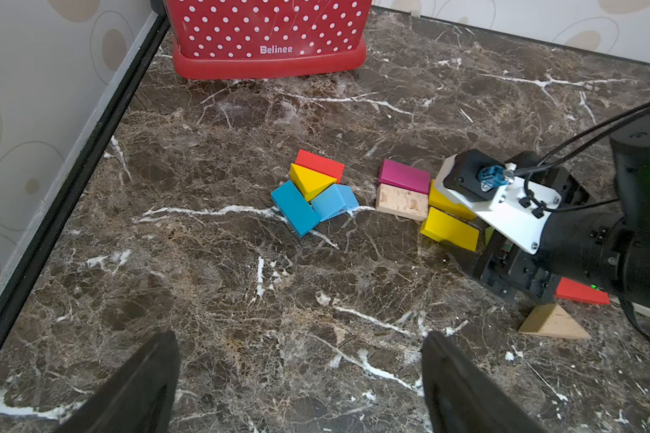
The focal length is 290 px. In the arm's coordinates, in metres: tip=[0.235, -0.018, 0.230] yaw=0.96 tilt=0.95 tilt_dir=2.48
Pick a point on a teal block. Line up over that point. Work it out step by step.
Teal block: at (287, 195)
Where the gripper would land: (280, 344)
Error right in the picture ≈ 0.004 m
Error up in the picture ≈ 0.147 m
Picture right, in the arm's axes = (cos(yaw), sin(yaw)) = (cos(0.96), sin(0.96)) = (0.574, 0.819)
Picture up, in the arm's axes = (-sin(yaw), cos(yaw)) = (-0.819, 0.574)
Move = error right × picture right + error up × picture up = 0.004 × (0.574, 0.819) + 0.147 × (-0.819, 0.574) = (-0.118, 0.088) m
Goal = tip + move = (0.235, -0.018) + (-0.118, 0.088) = (0.117, 0.070) m
Distance to move = √((-0.118)² + 0.088²) = 0.147 m
Lined up before the move (within 0.02 m)? 0.147 ≥ 0.02, so no
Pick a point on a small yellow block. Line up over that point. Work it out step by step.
Small yellow block: at (441, 227)
Where the gripper would land: (280, 344)
Error right in the picture ≈ 0.186 m
Error up in the picture ≈ 0.116 m
Picture right, in the arm's axes = (cos(yaw), sin(yaw)) = (cos(0.96), sin(0.96)) = (0.574, 0.819)
Picture up, in the arm's axes = (-sin(yaw), cos(yaw)) = (-0.819, 0.574)
Move = error right × picture right + error up × picture up = 0.186 × (0.574, 0.819) + 0.116 × (-0.819, 0.574) = (0.012, 0.219) m
Goal = tip + move = (0.235, -0.018) + (0.012, 0.219) = (0.247, 0.201) m
Distance to move = √(0.012² + 0.219²) = 0.219 m
Lined up before the move (within 0.02 m)? 0.219 ≥ 0.02, so no
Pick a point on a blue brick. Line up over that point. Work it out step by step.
Blue brick: at (336, 201)
Where the gripper would land: (280, 344)
Error right in the picture ≈ 0.061 m
Error up in the picture ≈ 0.139 m
Picture right, in the arm's axes = (cos(yaw), sin(yaw)) = (cos(0.96), sin(0.96)) = (0.574, 0.819)
Picture up, in the arm's axes = (-sin(yaw), cos(yaw)) = (-0.819, 0.574)
Move = error right × picture right + error up × picture up = 0.061 × (0.574, 0.819) + 0.139 × (-0.819, 0.574) = (-0.079, 0.130) m
Goal = tip + move = (0.235, -0.018) + (-0.079, 0.130) = (0.156, 0.112) m
Distance to move = √((-0.079)² + 0.130²) = 0.152 m
Lined up before the move (within 0.02 m)? 0.152 ≥ 0.02, so no
